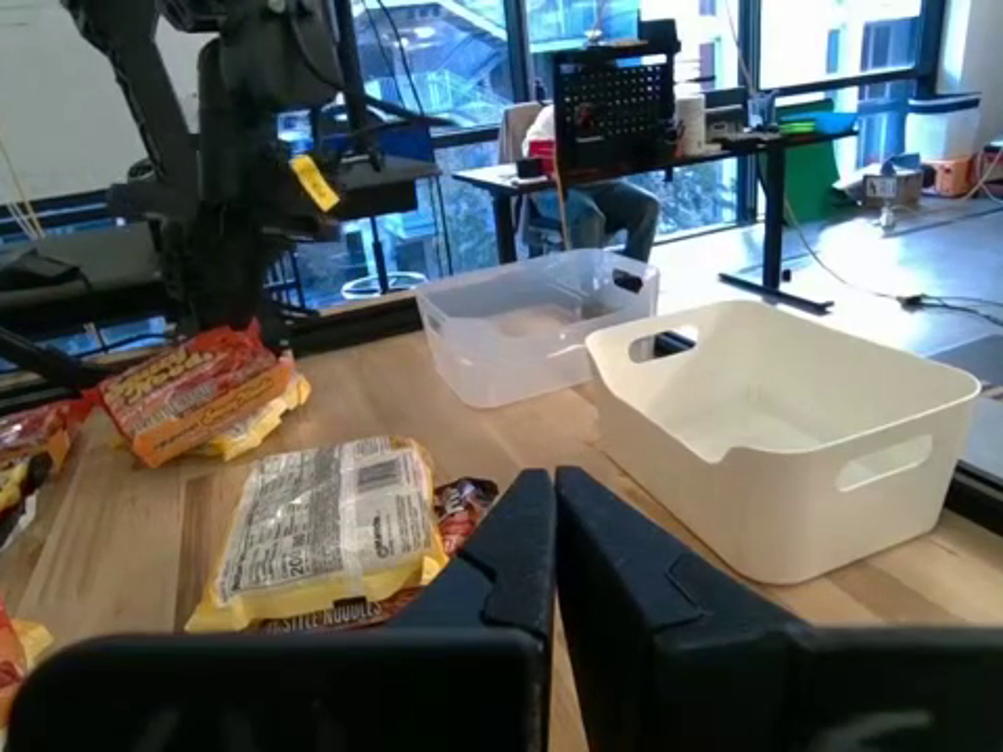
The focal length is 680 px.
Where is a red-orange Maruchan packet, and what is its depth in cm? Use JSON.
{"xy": [203, 385], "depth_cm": 52.2}
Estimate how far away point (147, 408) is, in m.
0.514
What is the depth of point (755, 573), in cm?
33.6
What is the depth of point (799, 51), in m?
4.415
